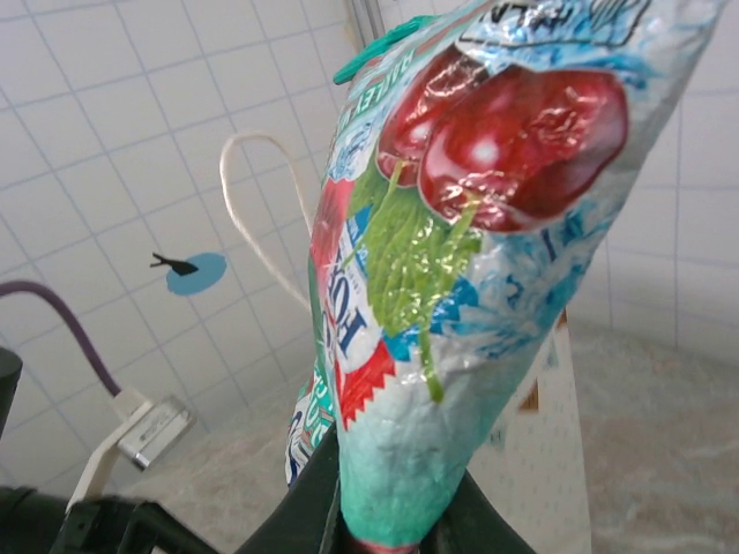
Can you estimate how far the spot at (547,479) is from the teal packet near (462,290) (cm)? Close to 22.8 centimeters.
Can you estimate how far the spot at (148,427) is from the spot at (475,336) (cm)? Close to 27.2 centimeters.
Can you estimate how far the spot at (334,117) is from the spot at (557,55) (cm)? Close to 68.0 centimeters.
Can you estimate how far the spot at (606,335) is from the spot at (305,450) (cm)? Close to 54.7 centimeters.
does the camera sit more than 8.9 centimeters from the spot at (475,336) No
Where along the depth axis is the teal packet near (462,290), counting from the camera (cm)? The depth is 5.5 centimeters.
